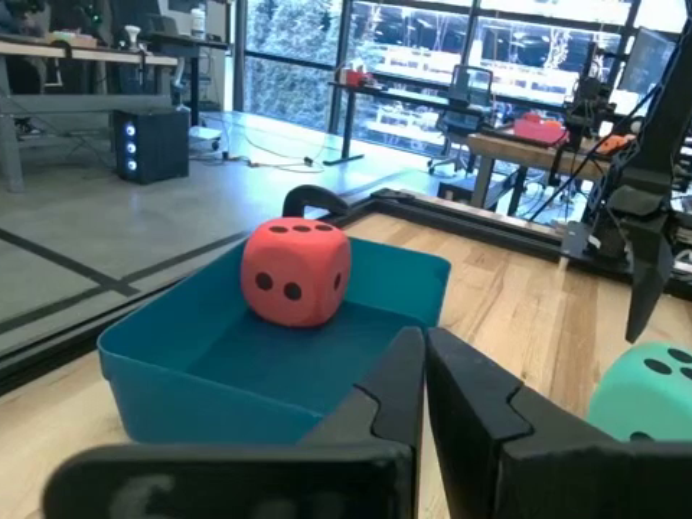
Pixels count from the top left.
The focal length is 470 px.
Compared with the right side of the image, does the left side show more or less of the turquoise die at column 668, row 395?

Less

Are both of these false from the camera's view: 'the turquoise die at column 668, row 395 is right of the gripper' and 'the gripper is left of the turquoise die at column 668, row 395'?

No

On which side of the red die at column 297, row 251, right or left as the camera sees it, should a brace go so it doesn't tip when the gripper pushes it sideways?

Left

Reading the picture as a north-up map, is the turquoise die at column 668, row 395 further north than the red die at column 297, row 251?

No

